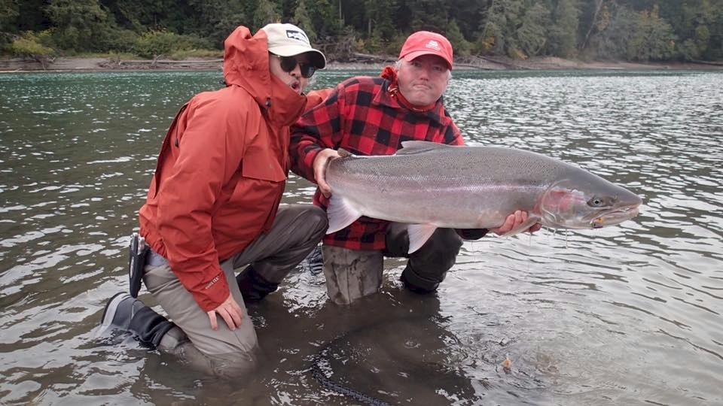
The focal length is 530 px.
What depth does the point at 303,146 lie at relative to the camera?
15.3ft

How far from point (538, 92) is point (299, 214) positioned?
34.5m

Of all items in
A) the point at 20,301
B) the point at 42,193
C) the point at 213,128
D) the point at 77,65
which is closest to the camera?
the point at 213,128

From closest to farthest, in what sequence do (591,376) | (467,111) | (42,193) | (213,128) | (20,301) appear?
(213,128) < (591,376) < (20,301) < (42,193) < (467,111)

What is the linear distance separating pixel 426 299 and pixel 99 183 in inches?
273

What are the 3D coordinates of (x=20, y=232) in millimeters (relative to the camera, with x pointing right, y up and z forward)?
(-4425, -386, 6828)

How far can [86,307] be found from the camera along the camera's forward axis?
4980mm

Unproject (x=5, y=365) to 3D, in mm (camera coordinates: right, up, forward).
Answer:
(-2687, -1226, 3971)

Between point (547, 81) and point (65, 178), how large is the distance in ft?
156

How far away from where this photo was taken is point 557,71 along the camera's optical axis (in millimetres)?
76250

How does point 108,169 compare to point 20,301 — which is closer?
point 20,301

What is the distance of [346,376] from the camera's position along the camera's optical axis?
4.01 metres

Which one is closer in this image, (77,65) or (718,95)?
(718,95)

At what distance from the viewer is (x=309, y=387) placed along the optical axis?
384 centimetres

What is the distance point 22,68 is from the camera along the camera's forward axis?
4659 cm

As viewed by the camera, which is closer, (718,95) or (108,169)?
(108,169)

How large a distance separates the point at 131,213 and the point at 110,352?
4.04 metres

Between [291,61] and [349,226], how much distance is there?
1784 mm

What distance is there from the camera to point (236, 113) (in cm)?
354

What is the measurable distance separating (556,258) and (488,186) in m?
3.27

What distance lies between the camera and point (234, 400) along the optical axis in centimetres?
364

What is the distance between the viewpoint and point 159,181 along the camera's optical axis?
387 centimetres

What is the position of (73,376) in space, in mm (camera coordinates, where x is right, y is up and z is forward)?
(-2130, -1284, 3889)
